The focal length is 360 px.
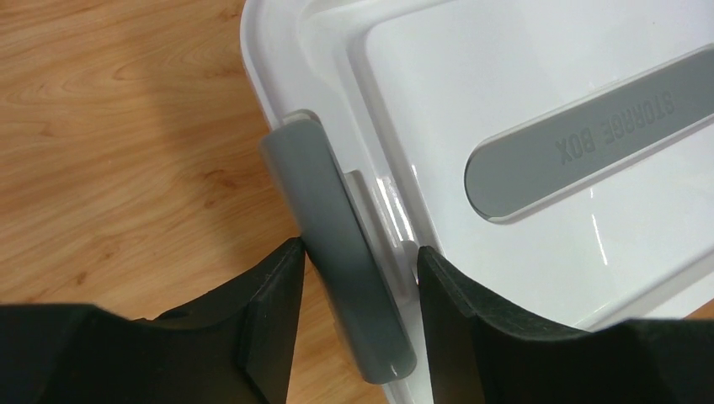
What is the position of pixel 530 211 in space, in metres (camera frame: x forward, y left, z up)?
(0.155, -0.071, -0.003)

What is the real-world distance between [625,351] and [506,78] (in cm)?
14.0

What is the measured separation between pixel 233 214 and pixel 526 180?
0.664 feet

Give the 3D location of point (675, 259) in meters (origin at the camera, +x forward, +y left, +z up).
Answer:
(0.174, -0.152, -0.026)

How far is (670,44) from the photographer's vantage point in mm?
171

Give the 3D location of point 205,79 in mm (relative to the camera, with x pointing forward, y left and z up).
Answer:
(262, 115, 91)

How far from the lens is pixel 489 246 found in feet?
0.495

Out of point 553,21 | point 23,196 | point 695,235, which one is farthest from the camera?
point 23,196

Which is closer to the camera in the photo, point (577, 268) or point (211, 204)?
point (577, 268)

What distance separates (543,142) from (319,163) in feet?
0.320

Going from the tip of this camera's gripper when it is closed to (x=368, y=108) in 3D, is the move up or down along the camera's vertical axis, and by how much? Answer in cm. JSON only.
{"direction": "up", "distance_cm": 5.5}

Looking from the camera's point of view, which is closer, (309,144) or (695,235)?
(309,144)

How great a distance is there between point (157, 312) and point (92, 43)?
0.190m

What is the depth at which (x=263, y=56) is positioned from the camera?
0.129m

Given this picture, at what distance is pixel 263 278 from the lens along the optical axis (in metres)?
0.096

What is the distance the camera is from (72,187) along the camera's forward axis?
242 millimetres

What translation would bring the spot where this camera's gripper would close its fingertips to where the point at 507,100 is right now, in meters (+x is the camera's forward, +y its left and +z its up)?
(0.002, -0.061, 0.063)

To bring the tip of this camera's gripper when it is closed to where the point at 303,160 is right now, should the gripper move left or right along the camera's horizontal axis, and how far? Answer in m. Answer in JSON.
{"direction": "left", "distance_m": 0.021}

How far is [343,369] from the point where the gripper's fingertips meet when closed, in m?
0.184

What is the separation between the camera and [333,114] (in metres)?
0.134

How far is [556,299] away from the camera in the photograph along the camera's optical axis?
0.158 meters

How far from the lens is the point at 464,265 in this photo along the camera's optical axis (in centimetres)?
14.8

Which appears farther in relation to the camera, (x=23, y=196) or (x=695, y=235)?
(x=23, y=196)

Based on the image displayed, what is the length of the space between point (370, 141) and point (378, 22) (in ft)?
0.150

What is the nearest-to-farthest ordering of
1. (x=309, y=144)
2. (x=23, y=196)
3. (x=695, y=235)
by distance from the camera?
(x=309, y=144) → (x=695, y=235) → (x=23, y=196)

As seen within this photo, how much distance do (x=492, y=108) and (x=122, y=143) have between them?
0.241 metres

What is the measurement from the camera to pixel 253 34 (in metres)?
0.128
